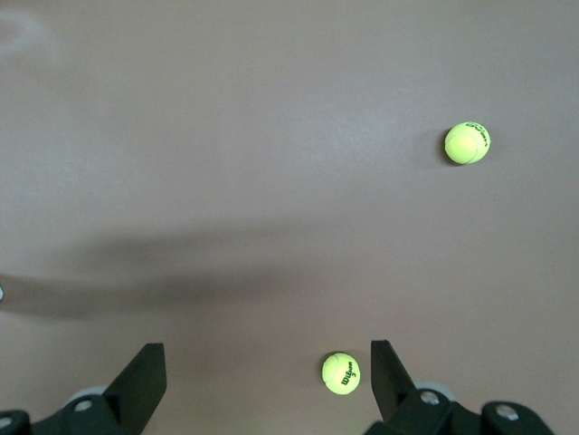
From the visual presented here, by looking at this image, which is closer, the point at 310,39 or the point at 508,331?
the point at 310,39

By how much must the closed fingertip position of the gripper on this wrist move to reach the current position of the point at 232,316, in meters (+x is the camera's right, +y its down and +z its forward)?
(-0.100, 0.125, 0.499)

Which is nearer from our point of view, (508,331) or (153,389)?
(153,389)

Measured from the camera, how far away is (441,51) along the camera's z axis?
58.2 centimetres

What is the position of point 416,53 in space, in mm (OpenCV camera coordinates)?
(210, -278, 584)

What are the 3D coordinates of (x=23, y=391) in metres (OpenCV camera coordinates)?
(-0.543, 0.349, 0.702)

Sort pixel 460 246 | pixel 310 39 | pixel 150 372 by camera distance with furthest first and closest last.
pixel 460 246 > pixel 310 39 > pixel 150 372

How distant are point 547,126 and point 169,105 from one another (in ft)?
2.14

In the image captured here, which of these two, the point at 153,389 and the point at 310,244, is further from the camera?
the point at 310,244

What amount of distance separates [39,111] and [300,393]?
0.71 meters

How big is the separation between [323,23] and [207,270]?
0.48 metres

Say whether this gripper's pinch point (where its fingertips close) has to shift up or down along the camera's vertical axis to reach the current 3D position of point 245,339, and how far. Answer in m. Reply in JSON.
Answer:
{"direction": "down", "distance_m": 0.170}

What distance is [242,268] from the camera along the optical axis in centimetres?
64.9

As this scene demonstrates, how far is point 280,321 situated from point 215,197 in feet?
0.85

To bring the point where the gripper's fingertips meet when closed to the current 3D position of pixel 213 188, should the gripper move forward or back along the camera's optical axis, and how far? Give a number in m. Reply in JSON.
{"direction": "forward", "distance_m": 0.466}

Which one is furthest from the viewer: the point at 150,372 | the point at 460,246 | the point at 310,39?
the point at 460,246

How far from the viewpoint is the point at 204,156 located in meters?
0.62

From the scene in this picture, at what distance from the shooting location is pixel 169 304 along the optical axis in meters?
0.67

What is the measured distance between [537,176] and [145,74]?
0.71 metres

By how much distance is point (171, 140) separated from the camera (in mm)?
621

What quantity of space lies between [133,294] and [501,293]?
2.254ft

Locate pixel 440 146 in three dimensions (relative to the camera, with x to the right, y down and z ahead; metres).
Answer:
(0.257, -0.126, 0.604)

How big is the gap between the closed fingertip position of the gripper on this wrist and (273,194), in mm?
476

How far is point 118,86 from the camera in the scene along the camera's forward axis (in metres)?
0.61

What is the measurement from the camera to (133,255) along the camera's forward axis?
65.4 cm

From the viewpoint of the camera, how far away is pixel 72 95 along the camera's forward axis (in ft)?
2.02

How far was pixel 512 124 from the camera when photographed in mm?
594
